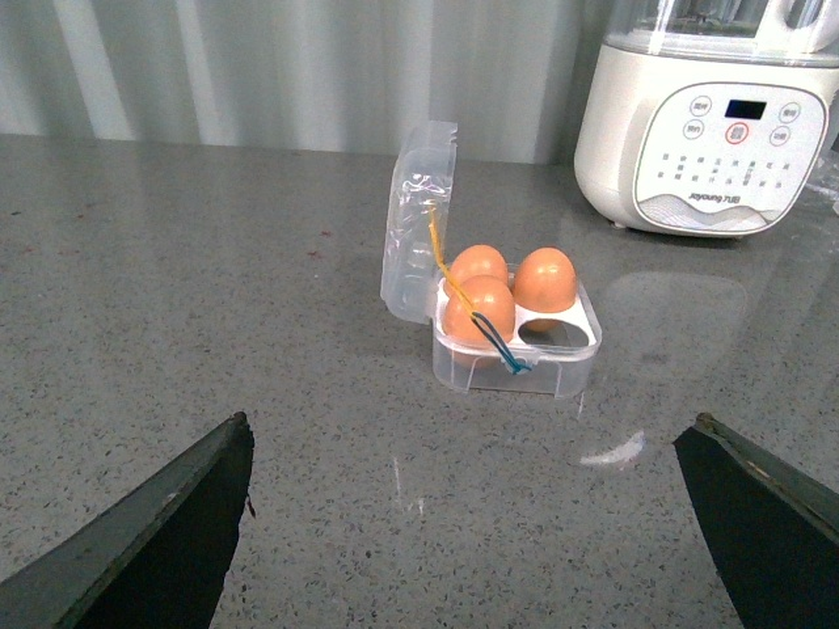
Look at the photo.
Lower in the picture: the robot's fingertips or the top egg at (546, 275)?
the robot's fingertips

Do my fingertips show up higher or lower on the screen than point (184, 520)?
higher

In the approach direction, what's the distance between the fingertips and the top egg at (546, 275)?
226 millimetres

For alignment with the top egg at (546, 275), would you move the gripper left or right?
right

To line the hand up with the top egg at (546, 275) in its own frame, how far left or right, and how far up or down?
right by 72 millimetres, down by 71 millimetres

